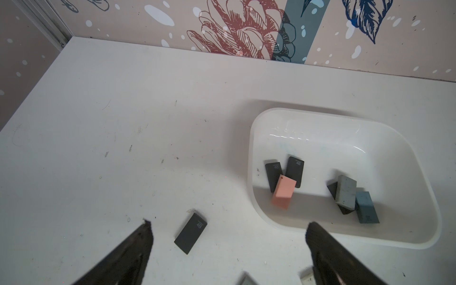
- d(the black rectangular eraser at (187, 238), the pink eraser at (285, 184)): 6.4 inches
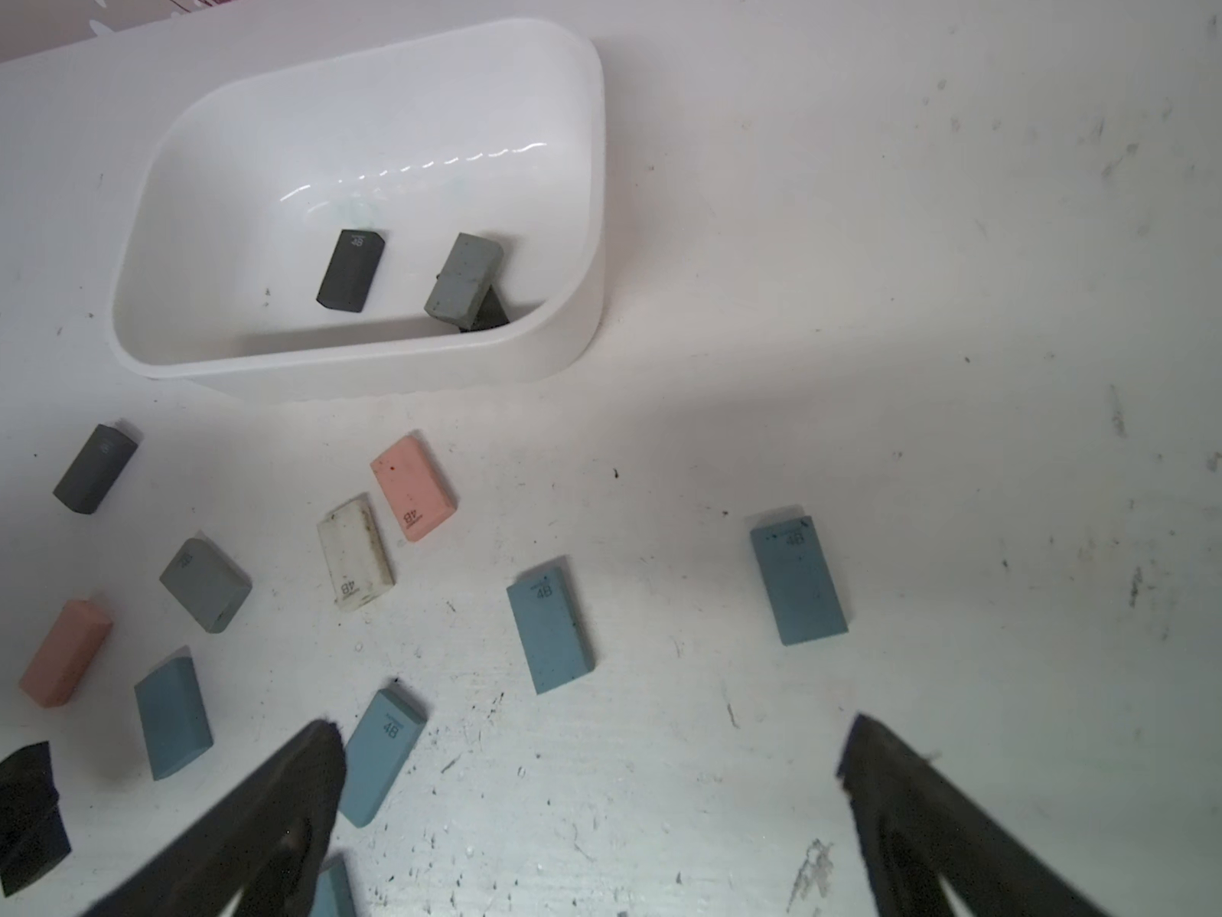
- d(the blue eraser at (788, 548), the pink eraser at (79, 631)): 14.1 inches
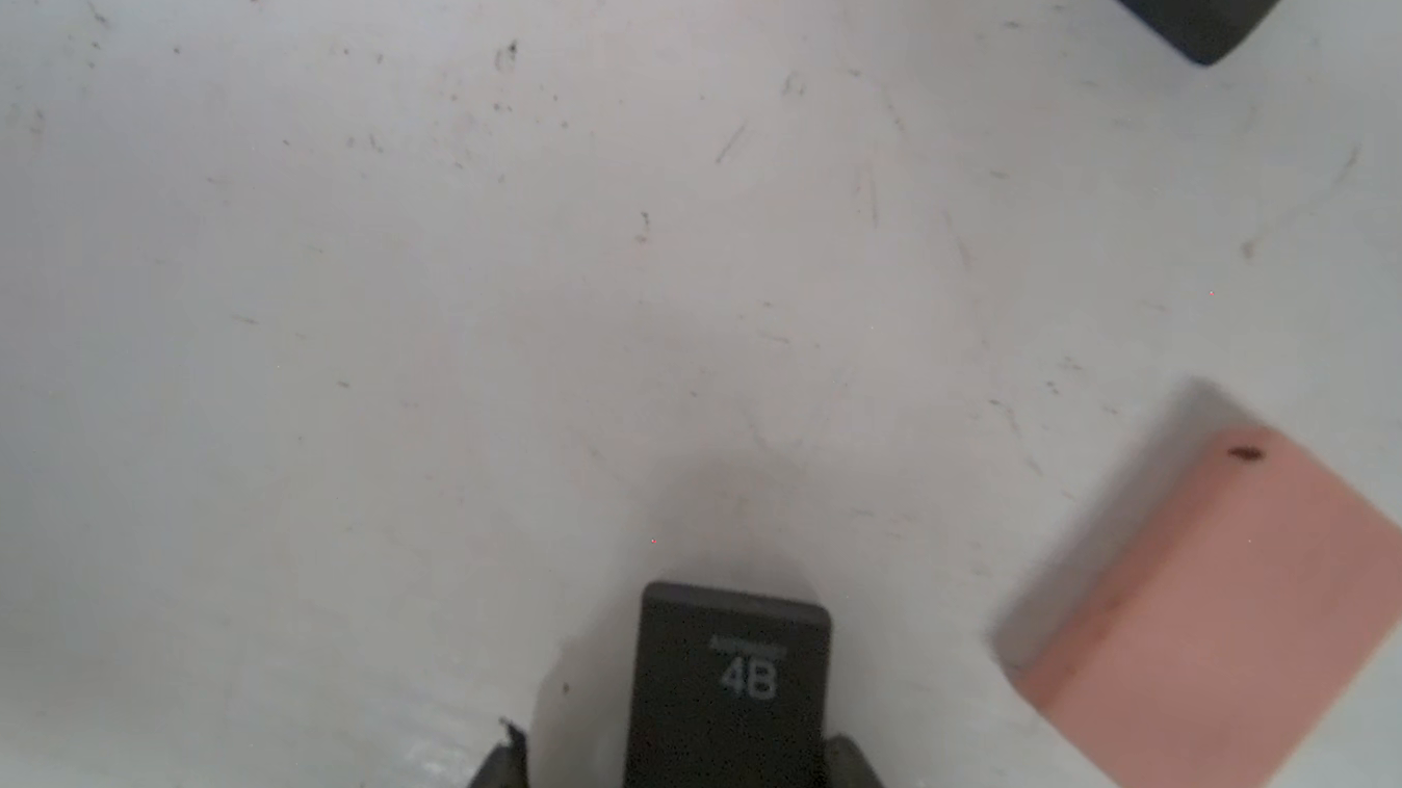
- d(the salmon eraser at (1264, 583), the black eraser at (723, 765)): 2.7 inches
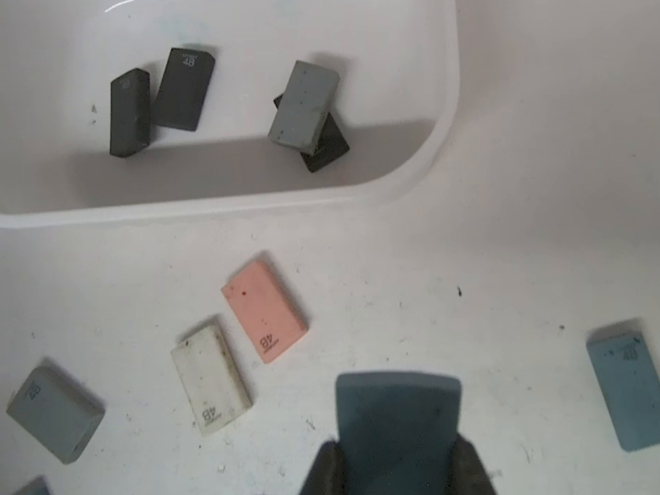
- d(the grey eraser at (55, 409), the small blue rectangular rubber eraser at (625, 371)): 11.2 inches
